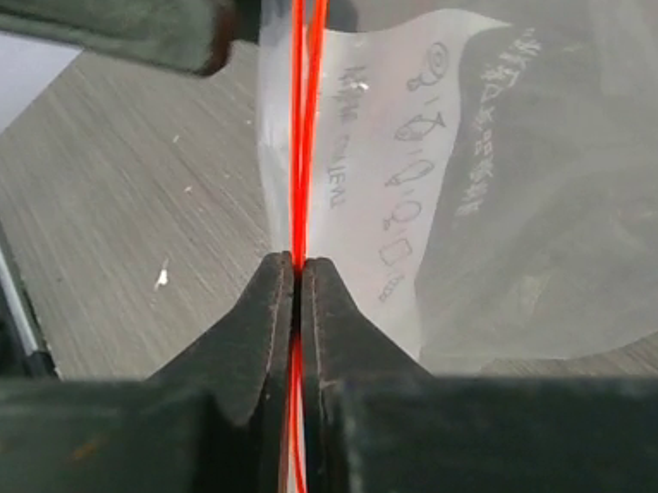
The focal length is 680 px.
How far is point (454, 423) from me, looking through this camera? roughly 35 millimetres
Tell me how far into the scene point (141, 406) sits, measured from the camera. roughly 35 millimetres
Is the camera closer to point (4, 4) than to point (97, 155)? (yes/no) yes
distance from camera to point (267, 229)? roughly 432 millimetres
In this picture, how far from the camera is point (21, 492)? roughly 32 millimetres
Point (21, 492) from point (81, 16), distance? roughly 114 millimetres
